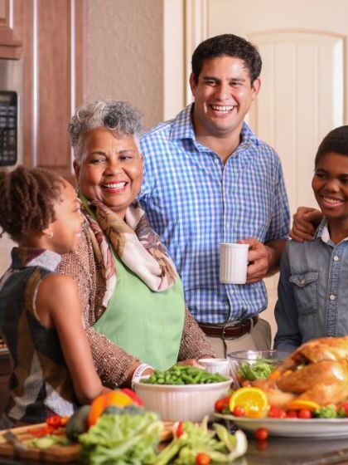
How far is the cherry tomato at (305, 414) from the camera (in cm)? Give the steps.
Edges: (297, 413), (312, 413)
Real size ≈ 2.5 cm
Size in the image = 312 - 297 = 15 px
Focal length ≈ 1300 px
Depth = focal length * real size / size in the image = 1300 * 2.5 / 15 = 216.7 cm
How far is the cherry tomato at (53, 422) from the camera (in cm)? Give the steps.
Edges: (45, 421), (61, 421)
Real size ≈ 2.6 cm
Size in the image = 61 - 45 = 16 px
Depth = focal length * real size / size in the image = 1300 * 2.6 / 16 = 211.2 cm
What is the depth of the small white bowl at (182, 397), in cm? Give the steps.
Edges: (134, 388), (231, 386)
Real size ≈ 16.7 cm
Size in the image = sqrt((231 - 134)^2 + (388 - 386)^2) = 97 px
Depth = focal length * real size / size in the image = 1300 * 16.7 / 97 = 223.8 cm
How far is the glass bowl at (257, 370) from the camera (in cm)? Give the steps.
Edges: (230, 370), (288, 353)
Real size ≈ 11.1 cm
Size in the image = sqrt((288 - 230)^2 + (370 - 353)^2) = 60 px
Depth = focal length * real size / size in the image = 1300 * 11.1 / 60 = 240.5 cm
